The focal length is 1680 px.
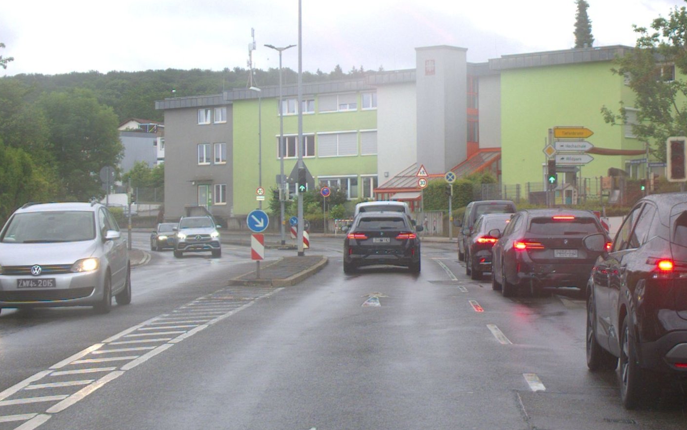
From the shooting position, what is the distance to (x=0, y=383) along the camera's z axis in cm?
1346

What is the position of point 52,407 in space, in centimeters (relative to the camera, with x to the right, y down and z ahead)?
(-203, 133, 1167)

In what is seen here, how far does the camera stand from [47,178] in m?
50.3

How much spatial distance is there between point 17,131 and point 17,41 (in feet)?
65.9

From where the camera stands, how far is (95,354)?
16181 mm

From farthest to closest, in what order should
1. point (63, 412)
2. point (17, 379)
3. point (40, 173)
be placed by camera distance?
point (40, 173) > point (17, 379) > point (63, 412)

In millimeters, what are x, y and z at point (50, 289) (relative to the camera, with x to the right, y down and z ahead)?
(-4008, 1003, 22903)

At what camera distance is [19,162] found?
46914 millimetres

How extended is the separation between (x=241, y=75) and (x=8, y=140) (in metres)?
17.5

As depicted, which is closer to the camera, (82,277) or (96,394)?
(96,394)

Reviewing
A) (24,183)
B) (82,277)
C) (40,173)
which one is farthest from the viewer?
(40,173)

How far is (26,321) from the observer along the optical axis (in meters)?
23.0

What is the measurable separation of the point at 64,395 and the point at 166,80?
20.1 m

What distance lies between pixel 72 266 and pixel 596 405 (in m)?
11.8

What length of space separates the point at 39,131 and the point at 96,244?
35.0 metres

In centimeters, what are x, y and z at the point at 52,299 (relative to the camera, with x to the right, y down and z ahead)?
(-398, 115, 2293)

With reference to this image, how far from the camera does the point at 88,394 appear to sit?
1234 centimetres

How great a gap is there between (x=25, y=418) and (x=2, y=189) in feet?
112

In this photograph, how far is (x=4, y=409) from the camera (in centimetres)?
1169

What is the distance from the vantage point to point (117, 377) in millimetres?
13824

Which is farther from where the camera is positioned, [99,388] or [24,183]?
[24,183]

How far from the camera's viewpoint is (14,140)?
155 feet

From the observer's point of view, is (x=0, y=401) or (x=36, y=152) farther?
(x=36, y=152)
